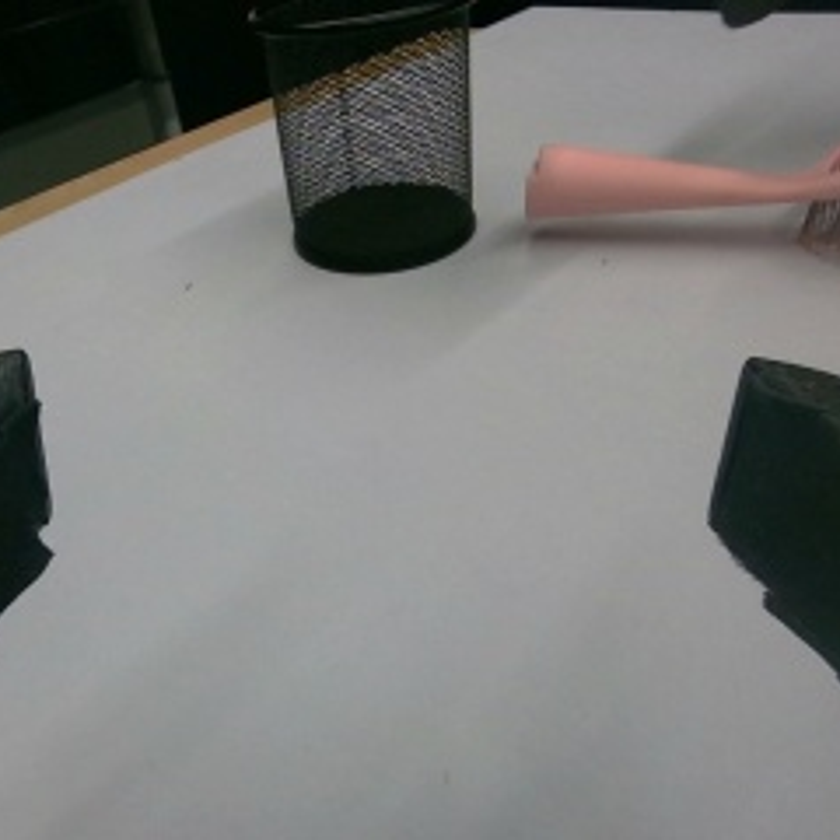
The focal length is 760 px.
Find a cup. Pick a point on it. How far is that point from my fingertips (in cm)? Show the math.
Where the fingertips would meet: at (394, 463), depth ≈ 11.2 cm
Cup: at (372, 134), depth ≈ 28.8 cm
Forward = object depth - fingertip depth = 28.8 - 11.2 = 17.6 cm
Right of the fingertips ≈ 0.9 cm
Down from the fingertips ≈ -11.5 cm
Total distance = sqrt(forward^2 + right^2 + down^2) = sqrt(17.6^2 + 0.9^2 + (-11.5)^2) = 21.0 cm
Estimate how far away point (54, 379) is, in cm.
28.6
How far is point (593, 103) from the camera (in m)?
0.45
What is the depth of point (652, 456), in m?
0.21
